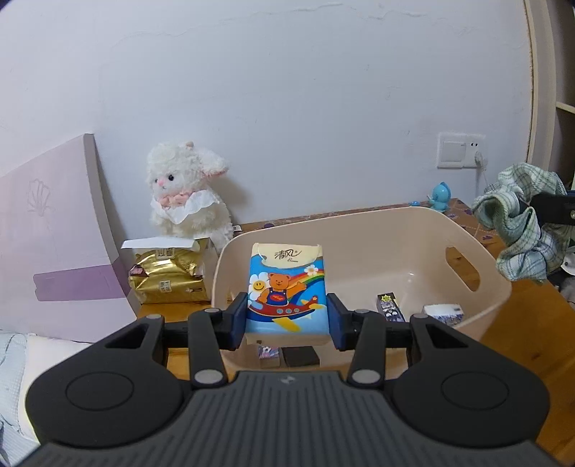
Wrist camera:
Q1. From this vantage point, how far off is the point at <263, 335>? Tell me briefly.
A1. 5.1 inches or so.

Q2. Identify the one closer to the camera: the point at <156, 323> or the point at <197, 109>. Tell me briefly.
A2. The point at <156, 323>.

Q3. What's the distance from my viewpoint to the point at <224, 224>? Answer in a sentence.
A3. That's 19.9 inches.

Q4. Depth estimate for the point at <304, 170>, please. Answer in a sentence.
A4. The camera is 21.9 inches from the point at <304, 170>.

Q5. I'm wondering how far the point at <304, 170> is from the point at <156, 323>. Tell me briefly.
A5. Looks like 19.9 inches.

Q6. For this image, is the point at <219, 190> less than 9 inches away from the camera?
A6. no

